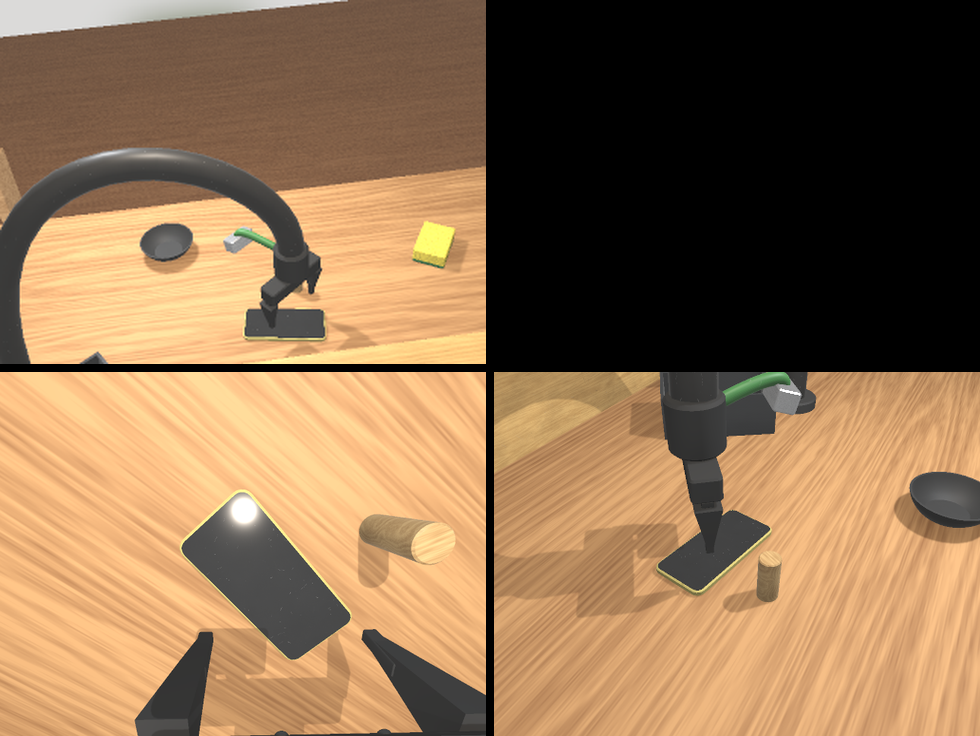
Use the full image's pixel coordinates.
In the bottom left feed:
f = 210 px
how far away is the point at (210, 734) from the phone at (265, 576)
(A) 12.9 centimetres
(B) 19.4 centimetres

B

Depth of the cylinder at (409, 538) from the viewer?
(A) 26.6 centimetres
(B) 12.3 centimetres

B

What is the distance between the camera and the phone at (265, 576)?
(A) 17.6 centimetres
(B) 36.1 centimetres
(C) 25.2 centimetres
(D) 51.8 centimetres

A

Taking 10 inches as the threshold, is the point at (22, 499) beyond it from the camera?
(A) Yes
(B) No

B

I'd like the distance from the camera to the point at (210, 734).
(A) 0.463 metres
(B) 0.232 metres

B

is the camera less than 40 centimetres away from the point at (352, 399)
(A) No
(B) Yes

B

